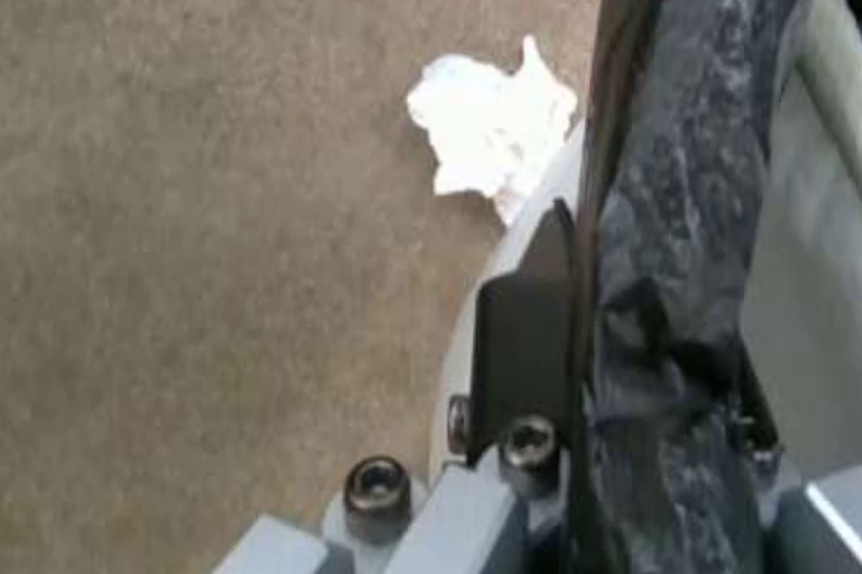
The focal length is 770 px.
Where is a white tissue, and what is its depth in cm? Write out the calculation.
Pixel: (497, 126)
Edges: (439, 193), (534, 40)
Apparent size = sqrt((534 - 439)^2 + (193 - 40)^2) = 180 px
True size ≈ 11.3 cm
Distance from the camera = focal length * true size / apparent size = 770 * 11.3 / 180 = 48.3 cm
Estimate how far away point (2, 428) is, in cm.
36.8
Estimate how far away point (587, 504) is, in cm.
8.1
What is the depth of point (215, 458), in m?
0.38
